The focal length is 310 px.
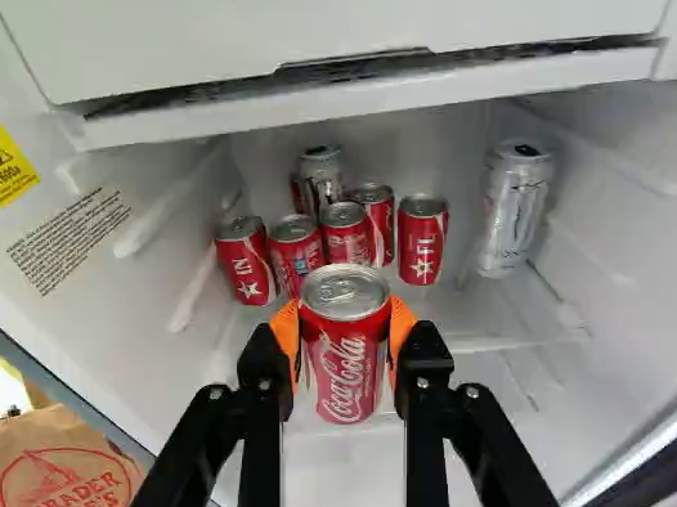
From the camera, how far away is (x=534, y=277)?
0.38m

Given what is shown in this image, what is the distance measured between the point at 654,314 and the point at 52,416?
70.7 cm

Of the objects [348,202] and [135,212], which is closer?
[135,212]

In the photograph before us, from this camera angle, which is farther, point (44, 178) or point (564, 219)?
point (564, 219)

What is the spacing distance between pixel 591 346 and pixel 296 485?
50.1 cm

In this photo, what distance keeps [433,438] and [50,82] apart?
0.24 m

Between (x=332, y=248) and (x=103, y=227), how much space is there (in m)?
0.21

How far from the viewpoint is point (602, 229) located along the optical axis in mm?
273

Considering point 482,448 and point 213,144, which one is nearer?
point 482,448

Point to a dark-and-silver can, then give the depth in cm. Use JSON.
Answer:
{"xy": [318, 174], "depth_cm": 36.5}

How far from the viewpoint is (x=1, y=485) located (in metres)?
0.43

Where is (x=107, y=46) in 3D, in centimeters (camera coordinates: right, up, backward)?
(-11.4, 10.2, -15.2)

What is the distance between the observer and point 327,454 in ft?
1.80

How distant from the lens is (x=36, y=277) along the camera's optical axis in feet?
0.53

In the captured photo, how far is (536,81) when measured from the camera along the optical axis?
0.577 ft

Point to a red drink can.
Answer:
(345, 369)

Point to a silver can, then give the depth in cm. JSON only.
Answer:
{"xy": [514, 210], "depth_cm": 32.0}

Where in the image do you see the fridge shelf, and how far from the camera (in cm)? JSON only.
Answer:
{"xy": [463, 312], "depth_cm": 52.9}

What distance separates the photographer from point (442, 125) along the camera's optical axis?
0.45 m

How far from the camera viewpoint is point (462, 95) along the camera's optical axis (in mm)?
180

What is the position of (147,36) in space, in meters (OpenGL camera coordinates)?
(-0.093, 0.106, -0.151)
